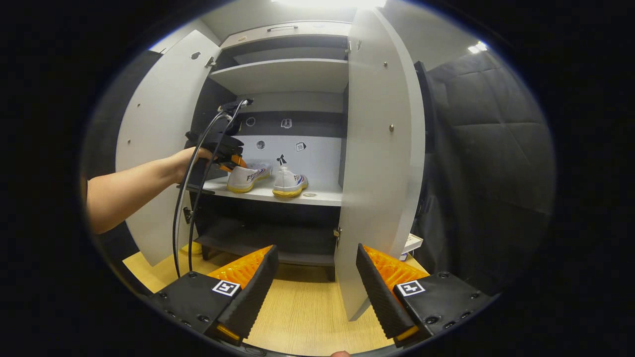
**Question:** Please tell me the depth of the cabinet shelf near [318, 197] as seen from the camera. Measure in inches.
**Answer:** 15.5

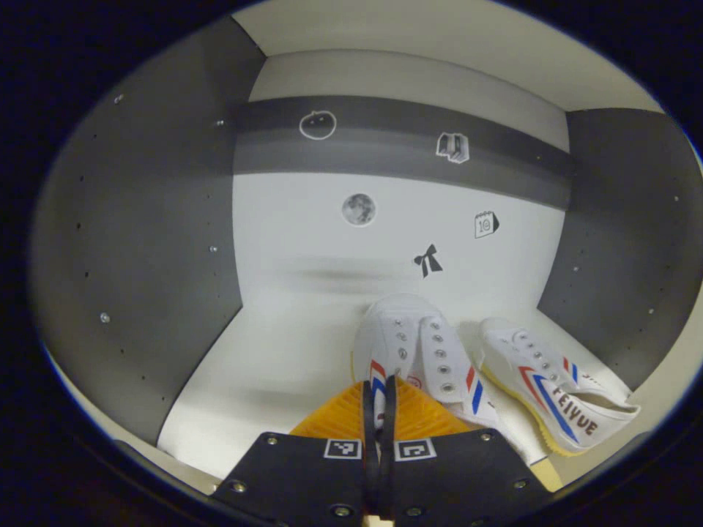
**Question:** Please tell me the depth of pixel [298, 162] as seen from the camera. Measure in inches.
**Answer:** 11.0

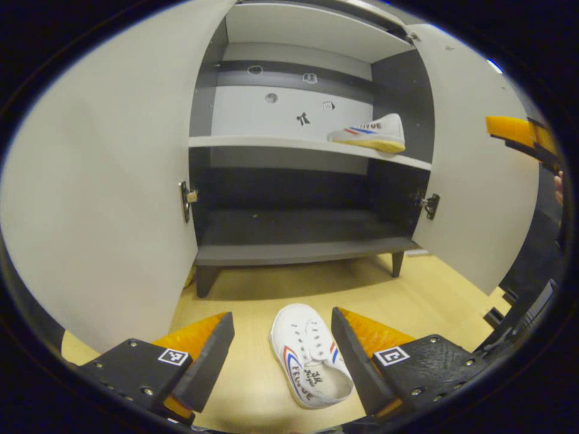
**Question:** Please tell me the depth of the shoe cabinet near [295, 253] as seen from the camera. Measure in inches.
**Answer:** 11.8

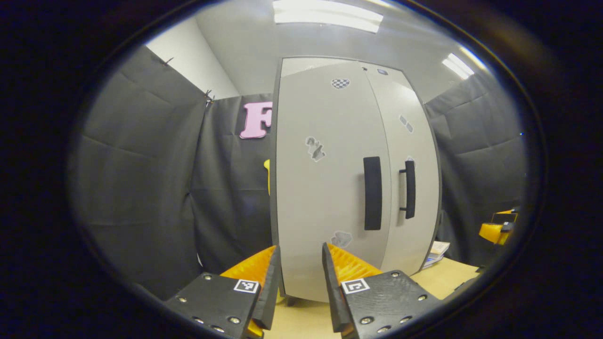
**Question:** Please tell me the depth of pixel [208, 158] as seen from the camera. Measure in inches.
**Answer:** 37.2

